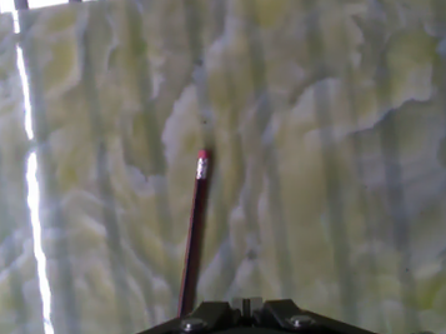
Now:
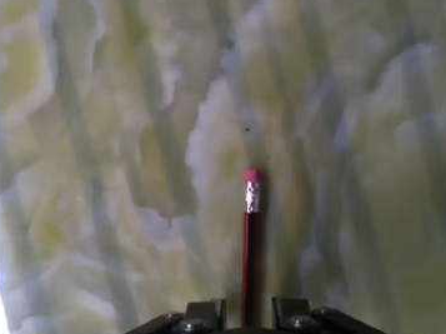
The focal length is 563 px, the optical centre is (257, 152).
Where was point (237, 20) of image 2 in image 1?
[207, 47]
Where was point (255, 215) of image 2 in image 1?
[203, 181]
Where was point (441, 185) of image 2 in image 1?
[332, 177]
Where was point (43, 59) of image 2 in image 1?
[75, 57]
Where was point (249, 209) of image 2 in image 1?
[198, 176]
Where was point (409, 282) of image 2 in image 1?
[302, 240]
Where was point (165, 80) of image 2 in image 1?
[153, 82]
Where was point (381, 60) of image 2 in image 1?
[301, 86]
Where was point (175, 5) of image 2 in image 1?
[166, 31]
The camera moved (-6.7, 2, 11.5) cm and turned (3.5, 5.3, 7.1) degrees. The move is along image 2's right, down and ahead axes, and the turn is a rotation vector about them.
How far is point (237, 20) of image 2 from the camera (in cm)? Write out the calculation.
Match in image 1: (207, 47)
Lens distortion: small
Corrected for the turn = (207, 47) rotated by (-3.5, -5.3, -7.1) degrees = (144, 91)
Shift in x = 144 - 237 = -93 px
Pixels from centre = 144 - 257 = -113 px
Depth = (focal length * move right - pixels from centre * move ahead) / shift = (563 * (-6.7) - (-113) * 11.5) / (-93) = (-3772.1 - (-1299.5)) / (-93) = -2472.6 / (-93) = 26.6 cm
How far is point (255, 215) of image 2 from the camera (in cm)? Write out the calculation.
Match in image 1: (203, 181)
Lens distortion: small
Corrected for the turn = (203, 181) rotated by (-3.5, -5.3, -7.1) degrees = (156, 226)
Shift in x = 156 - 255 = -99 px
Pixels from centre = 156 - 257 = -101 px
Depth = (focal length * move right - pixels from centre * move ahead) / shift = (563 * (-6.7) - (-101) * 11.5) / (-99) = (-3772.1 - (-1161.5)) / (-99) = -2610.6 / (-99) = 26.4 cm
